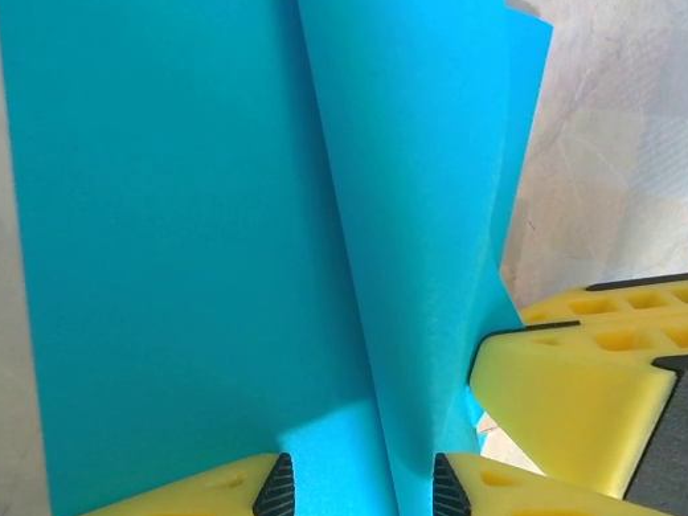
What depth does the camera see point x=363, y=397 at?
A. 155 mm
B. 101 mm
B
which of point x=324, y=49 and point x=641, y=148 does the camera see from farther away
A. point x=324, y=49
B. point x=641, y=148
B
How far away from the viewer does point x=159, y=402 sit?
A. 119 mm
B. 25 mm
C. 42 mm
D. 71 mm
D
